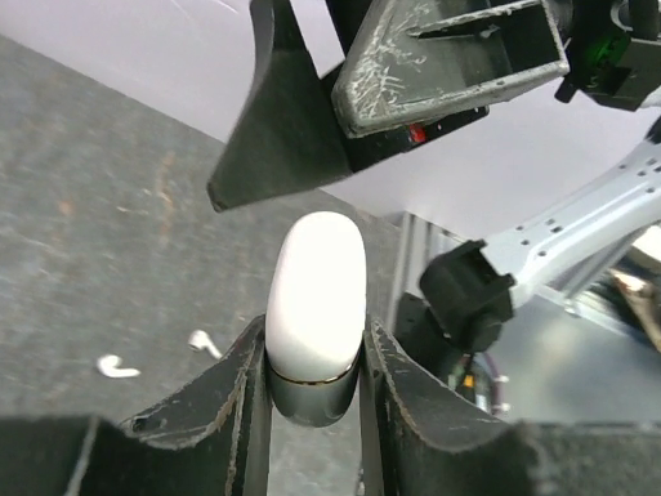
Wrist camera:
How far are the spot at (135, 62) and the spot at (378, 108) from each other? Measure in millimetres. The spot at (135, 62) and the spot at (378, 108) sit about 720 mm from each other.
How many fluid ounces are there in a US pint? There are 16 US fluid ounces in a US pint.
Estimate the distance from the camera to the case located at (317, 277). Measure in millimetres. Measured from the camera, the case located at (317, 277) is 114 mm away.
Measure how much further back the spot at (425, 182) is relative to the spot at (226, 293). Measure in millimetres. The spot at (425, 182) is farther from the camera than the spot at (226, 293) by 255 mm.
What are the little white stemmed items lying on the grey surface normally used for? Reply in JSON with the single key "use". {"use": "listening to audio"}
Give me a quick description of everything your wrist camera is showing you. My gripper is holding a smooth, rounded object with a white upper part and a dark, shiny lower part. Below it are two small white earbuds on a worn grey surface. Dark mechanical parts hang at the top, and a pale robot arm or similar equipment with black parts stands to the right.
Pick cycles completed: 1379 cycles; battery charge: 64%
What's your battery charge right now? My battery charge is 64%.
Judge whether the spot at (378, 108) lies more than 300 mm away from the camera. No
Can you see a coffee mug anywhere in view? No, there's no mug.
